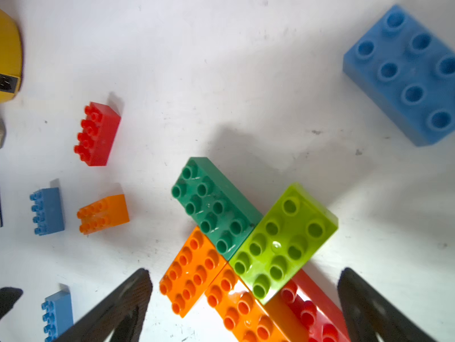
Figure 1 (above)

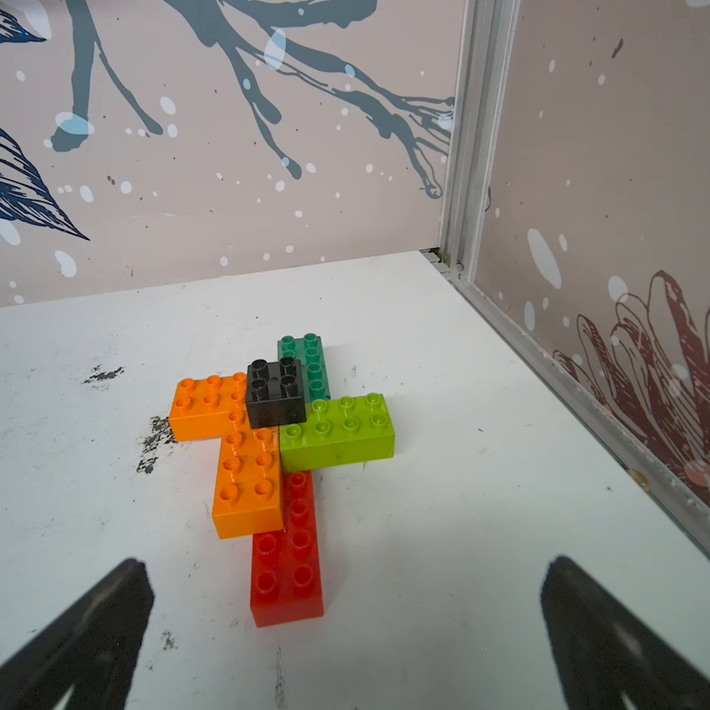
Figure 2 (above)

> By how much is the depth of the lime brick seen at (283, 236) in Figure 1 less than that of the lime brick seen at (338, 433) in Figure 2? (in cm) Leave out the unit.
11.6
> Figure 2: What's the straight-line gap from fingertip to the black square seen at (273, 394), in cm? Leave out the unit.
13.7
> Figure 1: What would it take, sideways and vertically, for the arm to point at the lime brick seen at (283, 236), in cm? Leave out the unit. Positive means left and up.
[-2.1, 0.8]
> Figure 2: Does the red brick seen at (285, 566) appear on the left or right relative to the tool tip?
left
